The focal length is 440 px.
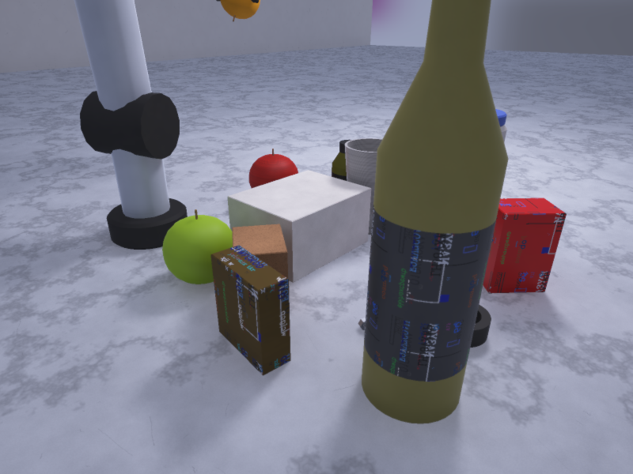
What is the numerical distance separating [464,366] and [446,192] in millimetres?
138

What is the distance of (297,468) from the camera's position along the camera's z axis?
0.283 m

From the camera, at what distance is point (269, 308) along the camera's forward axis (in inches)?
13.11

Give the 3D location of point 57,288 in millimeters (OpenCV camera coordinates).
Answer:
(-274, 55, 468)

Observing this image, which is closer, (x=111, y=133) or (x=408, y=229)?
(x=408, y=229)

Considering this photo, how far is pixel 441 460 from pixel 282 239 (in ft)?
0.745

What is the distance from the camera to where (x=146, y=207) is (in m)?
0.544

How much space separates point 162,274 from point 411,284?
1.063 ft

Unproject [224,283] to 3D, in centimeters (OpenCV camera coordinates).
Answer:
(-7.6, 3.8, 36.4)

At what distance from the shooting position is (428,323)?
0.906ft

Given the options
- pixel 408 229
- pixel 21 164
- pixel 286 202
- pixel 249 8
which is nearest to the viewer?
pixel 408 229

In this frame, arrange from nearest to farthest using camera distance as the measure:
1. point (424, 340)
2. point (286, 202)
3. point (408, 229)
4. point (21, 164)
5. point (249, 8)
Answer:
point (408, 229), point (424, 340), point (286, 202), point (249, 8), point (21, 164)

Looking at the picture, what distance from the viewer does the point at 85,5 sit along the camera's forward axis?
17.30 inches

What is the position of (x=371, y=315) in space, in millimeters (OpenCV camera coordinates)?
(38, 54, 305)

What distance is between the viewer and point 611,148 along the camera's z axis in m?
1.008

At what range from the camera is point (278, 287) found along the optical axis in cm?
33.1

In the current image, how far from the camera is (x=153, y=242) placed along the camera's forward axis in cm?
54.4

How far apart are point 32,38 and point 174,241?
101.66 inches

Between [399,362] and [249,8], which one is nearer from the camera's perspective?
[399,362]

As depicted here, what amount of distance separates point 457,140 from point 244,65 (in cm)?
277.9

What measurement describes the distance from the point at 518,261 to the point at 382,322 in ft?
0.742

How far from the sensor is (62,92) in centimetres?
170.9
